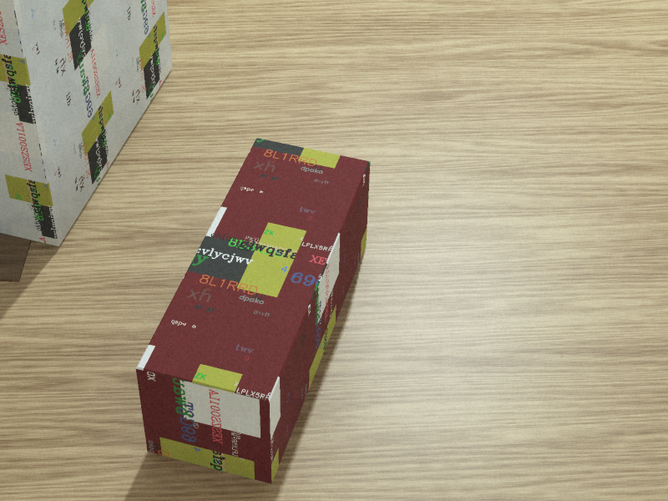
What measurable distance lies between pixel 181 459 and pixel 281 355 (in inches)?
3.63

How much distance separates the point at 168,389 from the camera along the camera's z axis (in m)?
0.679

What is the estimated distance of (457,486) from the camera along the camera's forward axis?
71.4 cm

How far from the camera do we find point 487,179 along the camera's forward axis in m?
0.891

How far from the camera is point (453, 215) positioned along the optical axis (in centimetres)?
86.5

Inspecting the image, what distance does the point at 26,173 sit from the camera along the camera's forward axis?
795 millimetres

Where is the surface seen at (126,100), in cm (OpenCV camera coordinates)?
(-14.2, -10.2, 89.3)

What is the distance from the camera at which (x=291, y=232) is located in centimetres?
74.6

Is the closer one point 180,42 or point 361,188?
point 361,188

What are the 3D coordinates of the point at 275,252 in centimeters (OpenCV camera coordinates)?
(-3.3, 0.1, 73.4)

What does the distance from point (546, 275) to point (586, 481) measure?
156mm

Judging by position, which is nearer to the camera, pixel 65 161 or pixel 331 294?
pixel 331 294

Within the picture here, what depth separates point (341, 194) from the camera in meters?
0.769

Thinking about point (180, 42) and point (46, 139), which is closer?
point (46, 139)

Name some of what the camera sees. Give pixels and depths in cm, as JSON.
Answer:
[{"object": "box", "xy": [255, 311], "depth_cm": 70.2}]

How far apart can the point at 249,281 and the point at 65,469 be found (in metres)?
0.144

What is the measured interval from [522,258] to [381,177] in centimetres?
11.7

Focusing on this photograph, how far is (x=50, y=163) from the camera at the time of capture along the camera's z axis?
79.4cm
